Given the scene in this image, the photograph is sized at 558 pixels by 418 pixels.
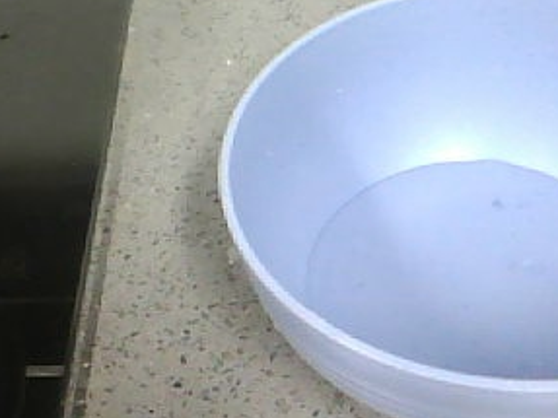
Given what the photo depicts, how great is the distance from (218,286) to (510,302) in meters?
0.10

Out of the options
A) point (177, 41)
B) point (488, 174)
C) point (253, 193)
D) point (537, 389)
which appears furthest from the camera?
point (177, 41)

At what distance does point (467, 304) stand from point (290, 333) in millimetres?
82

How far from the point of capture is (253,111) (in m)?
0.29

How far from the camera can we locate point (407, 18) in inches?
12.57

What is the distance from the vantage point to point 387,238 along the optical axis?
332 millimetres

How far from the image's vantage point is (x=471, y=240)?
33.0cm

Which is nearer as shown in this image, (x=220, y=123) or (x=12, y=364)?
(x=12, y=364)

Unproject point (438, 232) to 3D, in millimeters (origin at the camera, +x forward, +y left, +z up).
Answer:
(332, -53, -8)

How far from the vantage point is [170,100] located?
15.83 inches

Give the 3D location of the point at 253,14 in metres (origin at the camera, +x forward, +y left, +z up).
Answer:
(0.436, 0.012, 0.086)

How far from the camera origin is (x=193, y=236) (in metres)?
0.35

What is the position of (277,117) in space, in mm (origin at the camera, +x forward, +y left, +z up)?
(303, 1, 28)

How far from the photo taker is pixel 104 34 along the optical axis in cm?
42.6

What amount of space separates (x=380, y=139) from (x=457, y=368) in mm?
85

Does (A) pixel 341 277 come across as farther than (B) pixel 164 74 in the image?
No

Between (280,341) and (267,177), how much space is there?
0.183ft

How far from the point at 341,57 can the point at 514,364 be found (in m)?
0.11

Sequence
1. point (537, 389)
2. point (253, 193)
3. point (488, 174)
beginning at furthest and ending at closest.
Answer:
point (488, 174)
point (253, 193)
point (537, 389)

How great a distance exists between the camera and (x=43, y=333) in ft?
1.04

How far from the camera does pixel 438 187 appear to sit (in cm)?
34.2

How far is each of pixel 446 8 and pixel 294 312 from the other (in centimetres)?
13.1

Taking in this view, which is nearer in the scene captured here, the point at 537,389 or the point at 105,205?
the point at 537,389
